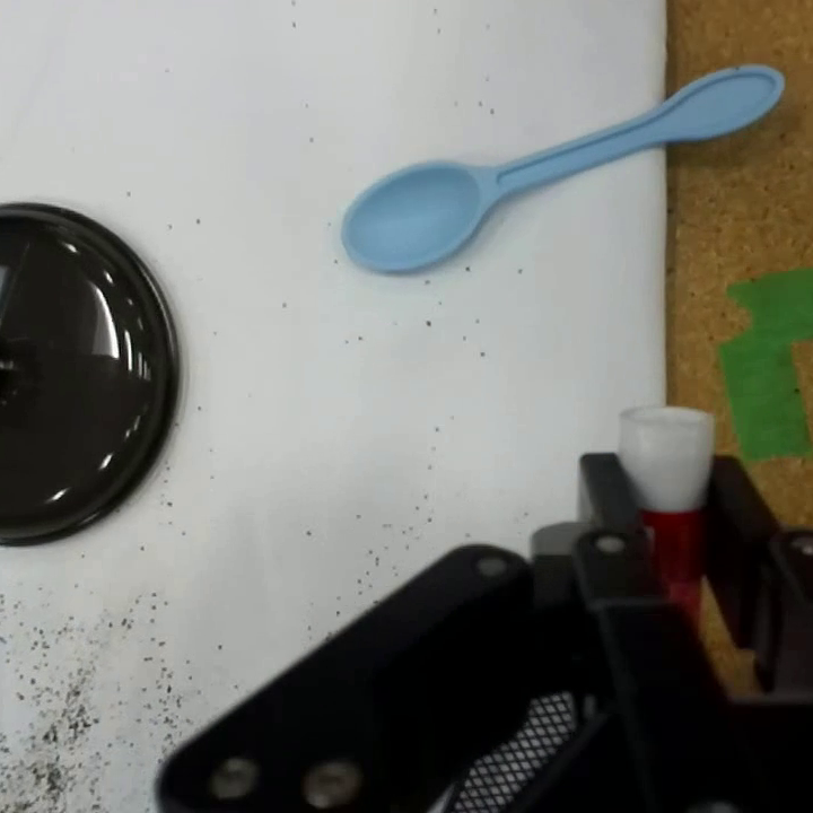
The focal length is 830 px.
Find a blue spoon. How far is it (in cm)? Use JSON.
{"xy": [419, 210], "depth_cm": 27.6}
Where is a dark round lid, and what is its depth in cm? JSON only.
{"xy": [17, 370], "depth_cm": 28.6}
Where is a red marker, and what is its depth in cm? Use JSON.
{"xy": [665, 433], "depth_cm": 15.7}
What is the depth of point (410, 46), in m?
0.282
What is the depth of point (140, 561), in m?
0.290
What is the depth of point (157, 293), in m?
0.291
